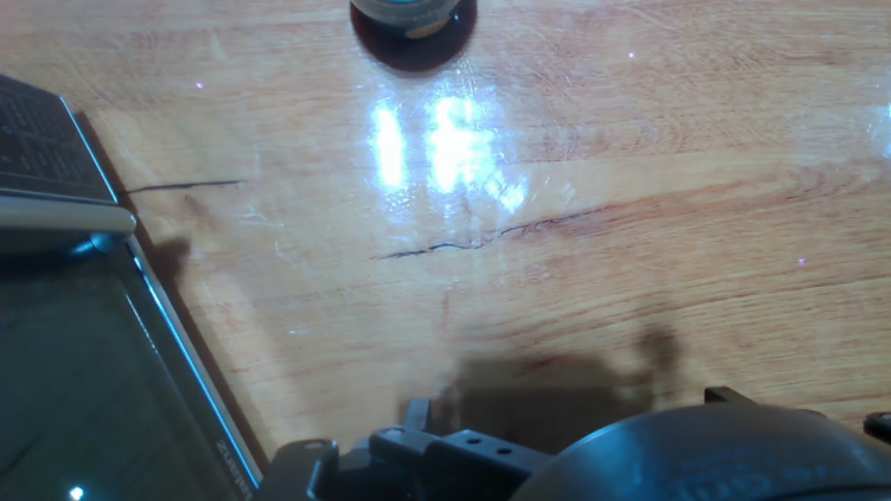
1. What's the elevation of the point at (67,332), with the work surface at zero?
10.7 cm
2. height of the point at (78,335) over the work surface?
10.2 cm
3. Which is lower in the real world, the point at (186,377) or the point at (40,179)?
The point at (186,377)
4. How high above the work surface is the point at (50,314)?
11.3 cm
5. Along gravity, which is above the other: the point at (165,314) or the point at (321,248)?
The point at (165,314)
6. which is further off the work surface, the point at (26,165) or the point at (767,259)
The point at (26,165)
